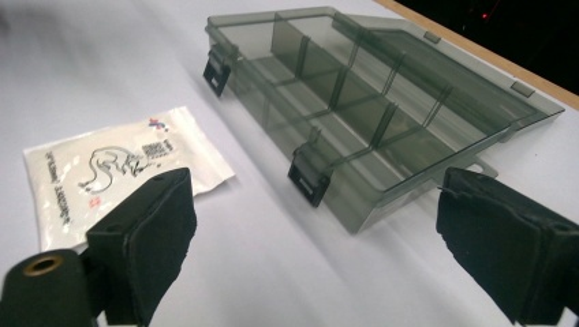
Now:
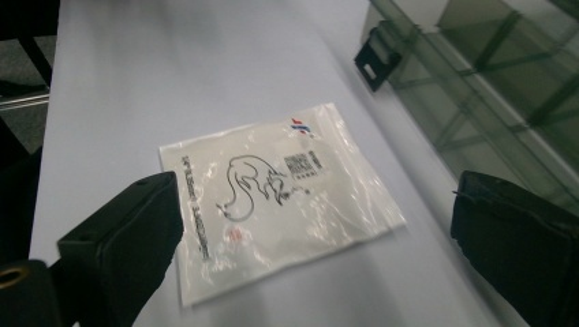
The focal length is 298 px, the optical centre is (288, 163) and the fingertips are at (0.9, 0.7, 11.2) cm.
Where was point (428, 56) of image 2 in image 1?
[252, 74]
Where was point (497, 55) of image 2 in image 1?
[305, 68]
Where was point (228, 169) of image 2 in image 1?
[91, 158]
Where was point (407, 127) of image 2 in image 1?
[246, 119]
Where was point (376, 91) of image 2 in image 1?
[220, 97]
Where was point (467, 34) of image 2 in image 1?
[290, 57]
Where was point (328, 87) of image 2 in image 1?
[181, 95]
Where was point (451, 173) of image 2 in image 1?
[276, 145]
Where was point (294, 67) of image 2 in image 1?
[153, 83]
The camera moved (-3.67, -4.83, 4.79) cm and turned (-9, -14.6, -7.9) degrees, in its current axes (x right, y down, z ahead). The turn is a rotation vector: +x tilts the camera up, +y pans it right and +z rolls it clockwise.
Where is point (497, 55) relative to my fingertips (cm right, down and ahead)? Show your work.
Match in image 1: (305, 68)
Lens distortion: small
Corrected for the turn = (305, 68) rotated by (9, 14.6, 7.9) degrees = (406, 15)
Shift in x = 406 - 497 = -91 px
Pixels from centre = 406 - 288 = 118 px
Depth = (focal length × move right - pixels from centre × move ahead) / shift = (298 × (-3.67) - 118 × 4.79) / (-91) = (-1093.66 - 565.22) / (-91) = -1658.88 / (-91) = 18.2 cm
Right of the camera ≈ 12.9 cm
Down from the camera ≈ -6.7 cm
Offset = (right, down, depth) - fingertips = (12.9, -6.7, 18.2) - (0.9, 0.7, 11.2) = (12.0, -7.4, 7.0) cm
Between the fingers? no
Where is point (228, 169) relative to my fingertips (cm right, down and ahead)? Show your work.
Match in image 1: (91, 158)
Lens distortion: small
Corrected for the turn = (91, 158) rotated by (9, 14.6, 7.9) degrees = (189, 94)
Shift in y = 94 - 169 = -75 px
Pixels from centre = 94 - 163 = -69 px
Depth = (focal length × move down - pixels from centre × move ahead) / shift = (298 × (-4.83) - (-69) × 4.79) / (-75) = (-1439.34 - (-330.51)) / (-75) = -1108.83 / (-75) = 14.8 cm
Right of the camera = (x - centre x) × depth / focal length = (228 - 288) × 14.8 / 298 = -3.0 cm
Down from the camera = (y - centre y) × depth / focal length = (169 - 163) × 14.8 / 298 = 0.3 cm
Offset = (right, down, depth) - fingertips = (-3.0, 0.3, 14.8) - (0.9, 0.7, 11.2) = (-3.9, -0.4, 3.6) cm
Between the fingers? no
